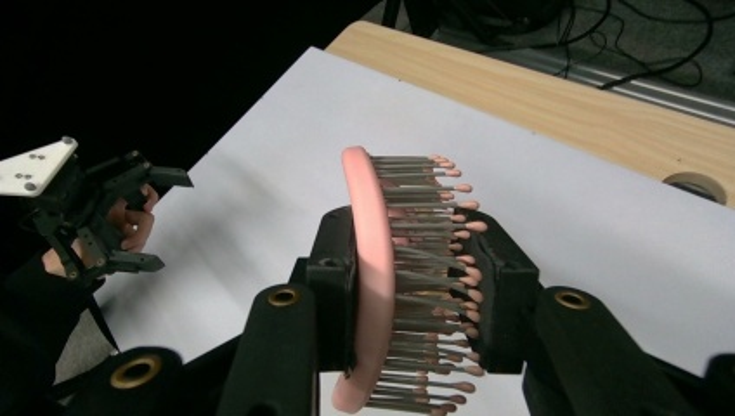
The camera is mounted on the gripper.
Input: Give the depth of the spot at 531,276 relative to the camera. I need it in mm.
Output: roughly 75 mm
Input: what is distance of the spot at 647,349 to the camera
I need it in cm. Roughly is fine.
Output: roughly 29 cm
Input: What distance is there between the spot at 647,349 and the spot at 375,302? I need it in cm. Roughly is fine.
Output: roughly 31 cm
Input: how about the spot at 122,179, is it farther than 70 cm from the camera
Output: no
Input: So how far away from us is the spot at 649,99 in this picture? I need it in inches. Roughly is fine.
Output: roughly 44 in
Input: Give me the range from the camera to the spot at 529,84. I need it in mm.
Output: roughly 468 mm
